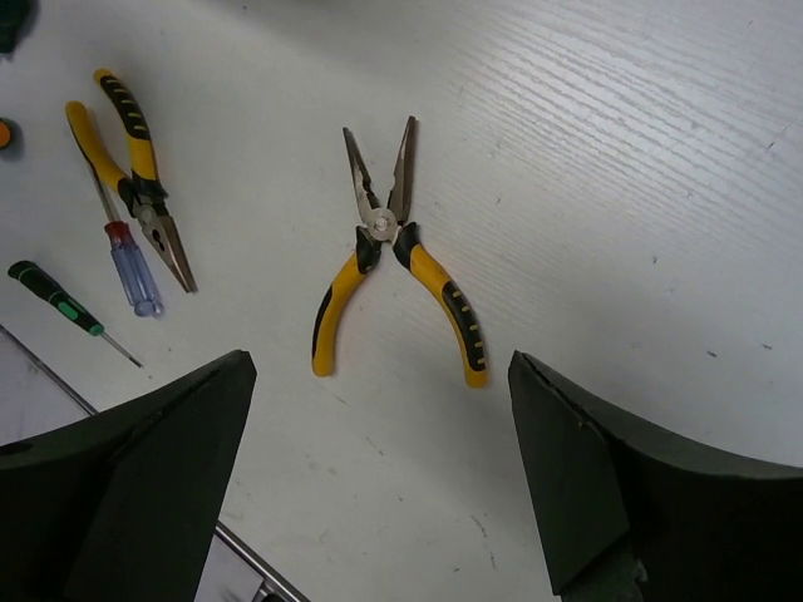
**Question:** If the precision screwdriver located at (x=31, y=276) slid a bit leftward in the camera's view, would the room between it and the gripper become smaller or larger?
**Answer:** larger

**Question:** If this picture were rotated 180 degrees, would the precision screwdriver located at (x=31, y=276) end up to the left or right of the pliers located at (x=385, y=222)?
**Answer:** right

